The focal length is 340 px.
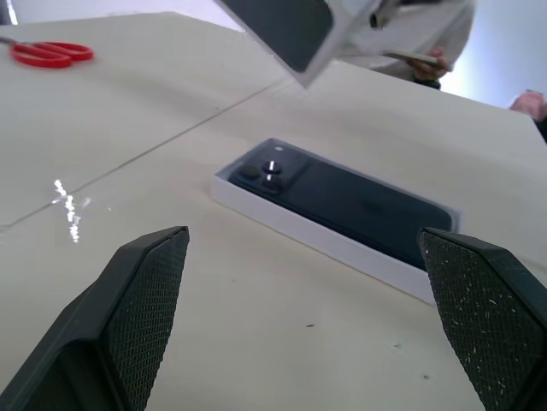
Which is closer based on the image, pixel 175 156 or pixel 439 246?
pixel 439 246

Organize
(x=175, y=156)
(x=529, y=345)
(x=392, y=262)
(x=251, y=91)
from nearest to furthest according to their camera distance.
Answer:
(x=529, y=345) → (x=392, y=262) → (x=175, y=156) → (x=251, y=91)

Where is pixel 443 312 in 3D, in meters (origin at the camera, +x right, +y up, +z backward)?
(0.045, -0.028, -0.089)

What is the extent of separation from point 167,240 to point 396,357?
0.141 metres

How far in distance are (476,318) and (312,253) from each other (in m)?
0.158

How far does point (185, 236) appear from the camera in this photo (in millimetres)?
101

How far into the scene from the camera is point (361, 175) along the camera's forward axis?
0.285 metres

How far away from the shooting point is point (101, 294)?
63 mm

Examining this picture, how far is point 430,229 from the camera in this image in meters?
0.097

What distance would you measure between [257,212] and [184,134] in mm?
145

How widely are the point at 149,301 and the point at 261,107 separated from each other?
0.384 meters

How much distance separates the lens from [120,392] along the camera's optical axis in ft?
0.200

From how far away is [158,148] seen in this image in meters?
0.309

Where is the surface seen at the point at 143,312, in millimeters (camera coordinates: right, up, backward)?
(-27, -22, -70)

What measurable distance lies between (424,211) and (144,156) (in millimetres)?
236

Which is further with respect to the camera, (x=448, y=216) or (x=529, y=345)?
(x=448, y=216)

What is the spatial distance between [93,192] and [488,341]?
25.3 cm

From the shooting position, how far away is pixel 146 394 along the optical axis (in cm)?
7.1

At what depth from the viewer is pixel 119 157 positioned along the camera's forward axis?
0.943 feet

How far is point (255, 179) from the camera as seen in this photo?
254 millimetres

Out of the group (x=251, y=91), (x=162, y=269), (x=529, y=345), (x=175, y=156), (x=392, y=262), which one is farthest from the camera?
(x=251, y=91)

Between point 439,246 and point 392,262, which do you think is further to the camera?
point 392,262

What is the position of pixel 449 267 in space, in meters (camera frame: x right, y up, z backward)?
(0.045, -0.015, -0.086)
